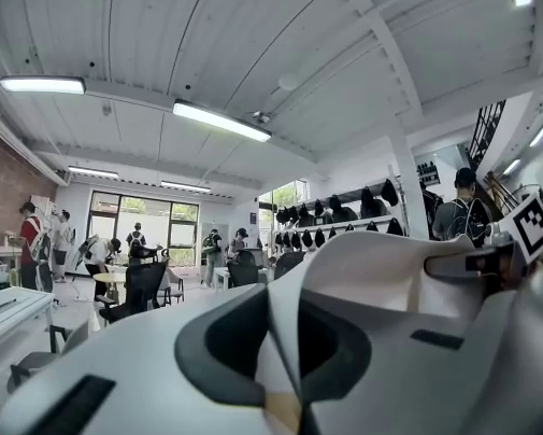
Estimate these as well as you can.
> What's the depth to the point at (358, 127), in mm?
around 2172 mm
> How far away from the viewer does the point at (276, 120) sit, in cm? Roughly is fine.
around 205 cm
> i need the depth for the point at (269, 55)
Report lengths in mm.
around 1112 mm
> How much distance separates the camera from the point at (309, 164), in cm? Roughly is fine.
around 302 cm
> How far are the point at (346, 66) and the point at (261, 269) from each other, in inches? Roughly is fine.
around 118 in
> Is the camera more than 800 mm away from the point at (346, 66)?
yes
